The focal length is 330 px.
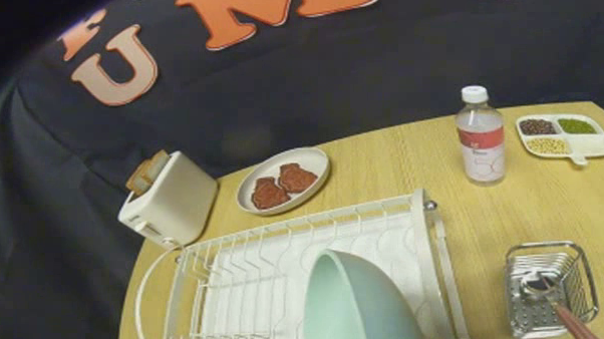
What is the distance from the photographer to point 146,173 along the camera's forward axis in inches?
24.23

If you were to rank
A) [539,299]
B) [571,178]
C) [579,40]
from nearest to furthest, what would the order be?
[539,299]
[571,178]
[579,40]

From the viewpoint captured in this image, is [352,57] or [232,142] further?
[232,142]

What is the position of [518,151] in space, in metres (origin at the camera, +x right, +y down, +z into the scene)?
(0.333, -0.052, 0.445)

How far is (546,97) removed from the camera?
0.558 meters

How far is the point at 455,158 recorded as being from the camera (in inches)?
19.48

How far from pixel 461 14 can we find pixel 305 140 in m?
0.460

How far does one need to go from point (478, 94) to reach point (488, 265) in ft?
0.786

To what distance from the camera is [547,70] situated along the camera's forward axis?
528mm

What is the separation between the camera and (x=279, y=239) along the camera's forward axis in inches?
20.32

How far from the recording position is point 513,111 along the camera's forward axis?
531 millimetres

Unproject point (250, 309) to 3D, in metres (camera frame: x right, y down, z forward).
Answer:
(-0.087, 0.223, 0.439)

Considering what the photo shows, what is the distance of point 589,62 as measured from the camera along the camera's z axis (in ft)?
1.558

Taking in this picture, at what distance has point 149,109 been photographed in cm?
78.8

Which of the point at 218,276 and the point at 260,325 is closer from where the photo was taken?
the point at 260,325

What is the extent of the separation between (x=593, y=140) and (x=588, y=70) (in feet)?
0.875

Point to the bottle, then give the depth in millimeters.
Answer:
(480, 139), 366 millimeters

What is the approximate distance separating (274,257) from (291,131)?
14.73 inches
